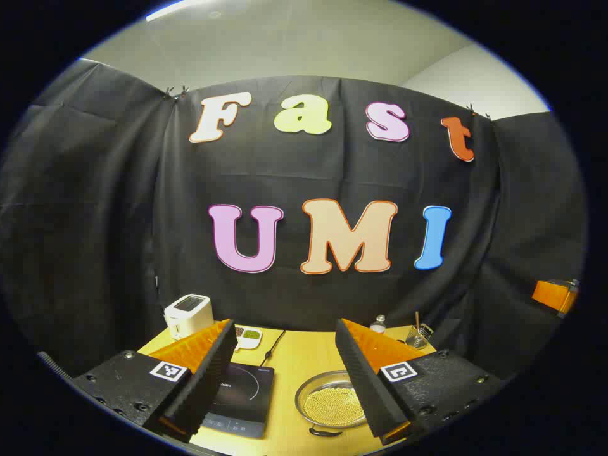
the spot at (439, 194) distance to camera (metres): 0.690
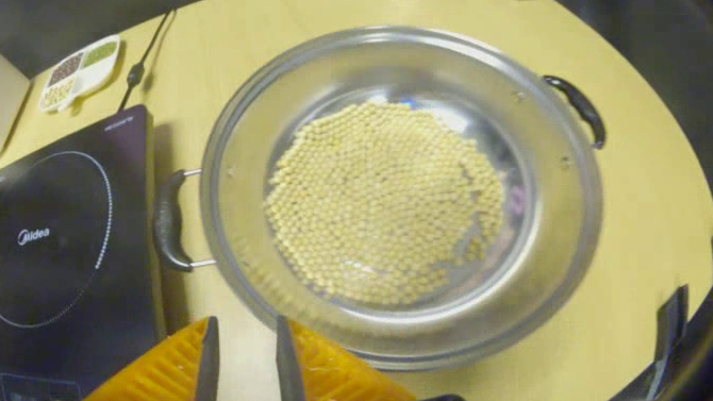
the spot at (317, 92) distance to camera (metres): 0.284
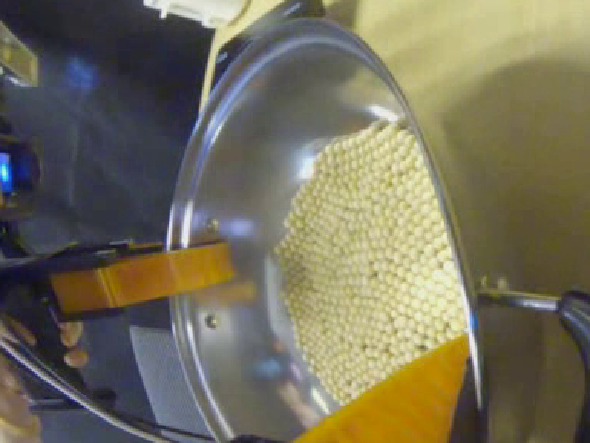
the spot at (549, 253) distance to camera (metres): 0.235
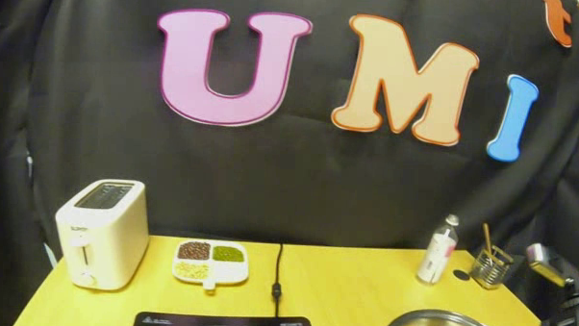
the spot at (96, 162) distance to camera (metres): 0.605
